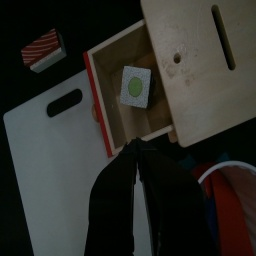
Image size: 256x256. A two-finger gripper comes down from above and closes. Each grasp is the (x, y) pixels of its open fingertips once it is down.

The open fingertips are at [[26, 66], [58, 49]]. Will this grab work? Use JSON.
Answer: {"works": false, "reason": "finger_hits_object"}

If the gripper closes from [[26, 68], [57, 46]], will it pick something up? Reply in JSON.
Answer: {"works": false, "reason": "finger_hits_object"}

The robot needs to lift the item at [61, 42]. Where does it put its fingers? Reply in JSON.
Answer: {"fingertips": [[37, 35], [46, 80]]}

